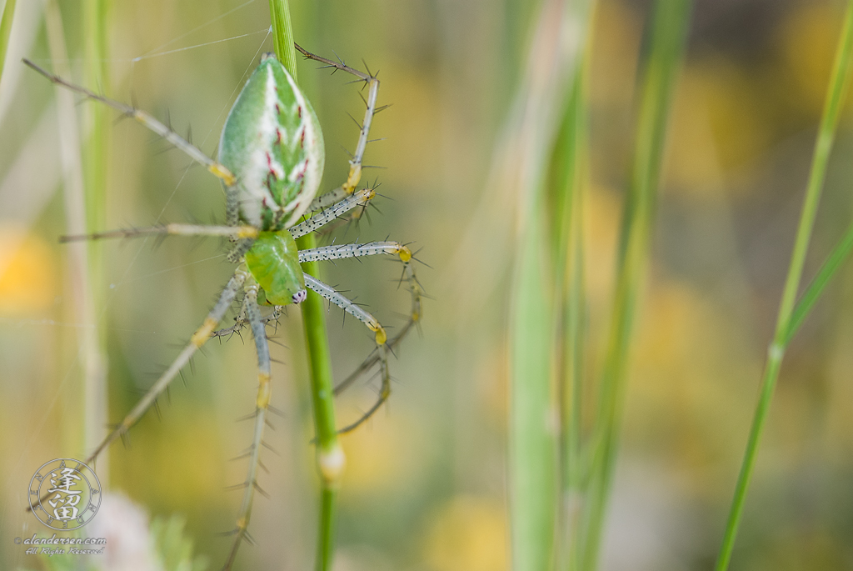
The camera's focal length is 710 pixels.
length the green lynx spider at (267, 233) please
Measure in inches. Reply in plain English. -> Around 1.7 inches long.
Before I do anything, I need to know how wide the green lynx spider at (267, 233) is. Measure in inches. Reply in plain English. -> The green lynx spider at (267, 233): about 1.1 inches.
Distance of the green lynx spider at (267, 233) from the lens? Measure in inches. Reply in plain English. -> About 2.5 inches.
